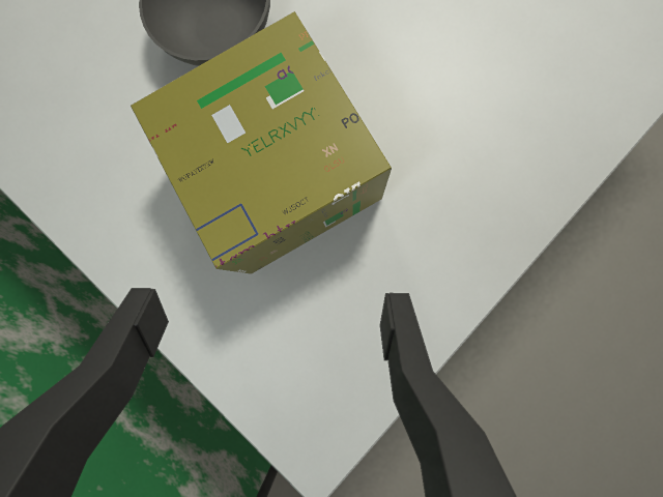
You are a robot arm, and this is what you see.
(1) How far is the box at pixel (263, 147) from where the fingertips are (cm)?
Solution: The gap between the jaw tips and the box at pixel (263, 147) is about 18.1 centimetres.
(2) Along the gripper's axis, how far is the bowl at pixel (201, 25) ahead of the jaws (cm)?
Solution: Along where the gripper points, the separation between its tips and the bowl at pixel (201, 25) is 36.8 centimetres.
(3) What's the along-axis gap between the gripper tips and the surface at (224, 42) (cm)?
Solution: Measured along the approach axis, the fingertips are short of the surface at (224, 42) by 35.2 centimetres.
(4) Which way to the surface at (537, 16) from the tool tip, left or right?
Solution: For alignment with the surface at (537, 16), the direction of travel is right.
